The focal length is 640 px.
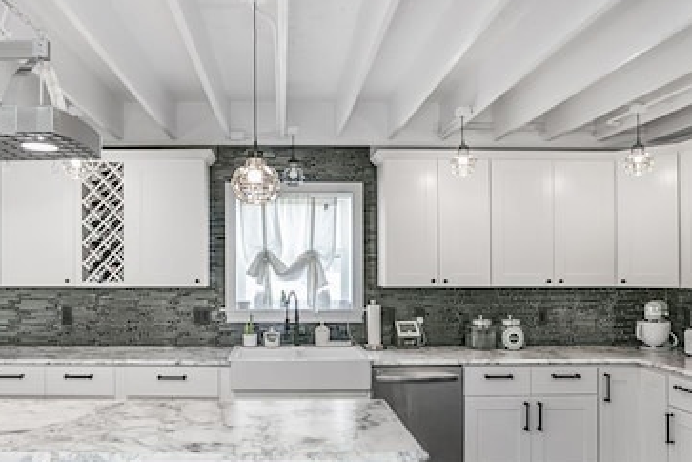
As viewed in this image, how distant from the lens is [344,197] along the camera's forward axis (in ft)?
16.0

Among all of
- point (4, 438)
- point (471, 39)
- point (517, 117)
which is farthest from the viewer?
point (517, 117)

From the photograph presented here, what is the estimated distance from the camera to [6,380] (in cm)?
394

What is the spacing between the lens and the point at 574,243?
4.73m

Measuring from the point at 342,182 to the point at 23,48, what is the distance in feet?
10.2

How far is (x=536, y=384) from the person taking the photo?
423cm

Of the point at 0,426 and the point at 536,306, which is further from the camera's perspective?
the point at 536,306

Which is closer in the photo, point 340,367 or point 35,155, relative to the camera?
point 35,155

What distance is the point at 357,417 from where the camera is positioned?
2.26 m

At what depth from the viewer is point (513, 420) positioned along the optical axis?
13.8ft

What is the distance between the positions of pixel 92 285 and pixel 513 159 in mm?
3122

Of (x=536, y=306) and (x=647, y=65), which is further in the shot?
(x=536, y=306)

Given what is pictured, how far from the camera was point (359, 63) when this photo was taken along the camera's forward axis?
3.18 metres

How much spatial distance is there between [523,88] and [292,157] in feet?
5.46

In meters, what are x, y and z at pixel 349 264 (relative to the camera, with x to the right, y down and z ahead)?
(0.02, 0.26, 4.84)

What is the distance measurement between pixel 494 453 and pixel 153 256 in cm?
265

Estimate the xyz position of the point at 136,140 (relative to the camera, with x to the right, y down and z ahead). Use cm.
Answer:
(-153, -65, 457)

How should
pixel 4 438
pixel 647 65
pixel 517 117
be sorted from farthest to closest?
pixel 517 117, pixel 647 65, pixel 4 438

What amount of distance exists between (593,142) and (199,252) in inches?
118

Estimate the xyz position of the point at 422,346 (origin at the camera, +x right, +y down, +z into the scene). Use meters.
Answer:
(0.55, 0.85, 4.69)

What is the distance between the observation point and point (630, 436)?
13.8ft

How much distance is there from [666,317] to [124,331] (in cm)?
397

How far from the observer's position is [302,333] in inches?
187
